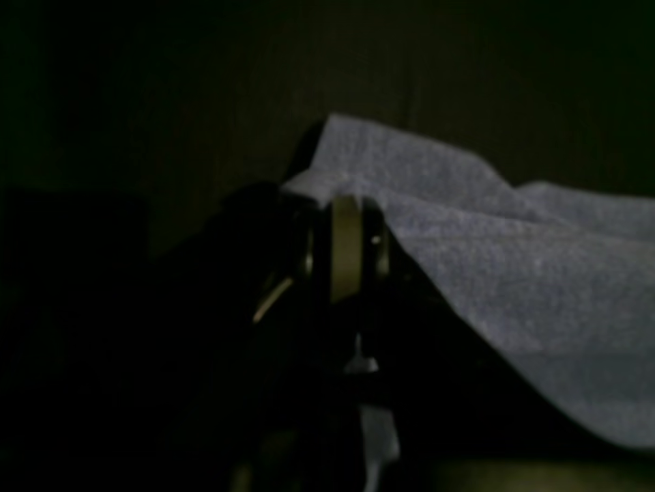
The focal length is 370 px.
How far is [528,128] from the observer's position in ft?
0.698

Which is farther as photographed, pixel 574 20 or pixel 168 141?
pixel 574 20

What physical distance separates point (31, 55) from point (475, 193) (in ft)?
0.689

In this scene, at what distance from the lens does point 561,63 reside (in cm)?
23.2

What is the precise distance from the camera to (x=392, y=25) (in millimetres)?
210

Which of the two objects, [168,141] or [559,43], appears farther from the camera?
[559,43]

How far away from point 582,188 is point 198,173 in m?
0.209

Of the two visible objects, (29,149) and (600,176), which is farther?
(600,176)

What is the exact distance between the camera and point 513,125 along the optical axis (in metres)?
0.211

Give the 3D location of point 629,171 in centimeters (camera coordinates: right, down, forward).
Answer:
(18.6, -4.6, 22.1)

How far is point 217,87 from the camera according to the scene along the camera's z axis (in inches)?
7.06

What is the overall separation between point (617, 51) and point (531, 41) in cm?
7.1

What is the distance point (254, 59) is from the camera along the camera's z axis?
0.187m

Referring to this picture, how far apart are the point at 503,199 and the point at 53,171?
0.660 feet

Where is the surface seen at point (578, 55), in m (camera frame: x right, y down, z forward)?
(0.165, -0.125, 0.237)

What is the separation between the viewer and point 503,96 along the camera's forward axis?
0.215 metres

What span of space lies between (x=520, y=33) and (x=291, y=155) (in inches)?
6.86

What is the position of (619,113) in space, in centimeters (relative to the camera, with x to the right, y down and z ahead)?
(18.8, -8.5, 23.2)

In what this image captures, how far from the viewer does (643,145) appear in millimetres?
229

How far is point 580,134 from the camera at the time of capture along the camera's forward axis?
22.0 cm

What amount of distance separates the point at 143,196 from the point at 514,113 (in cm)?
20.2
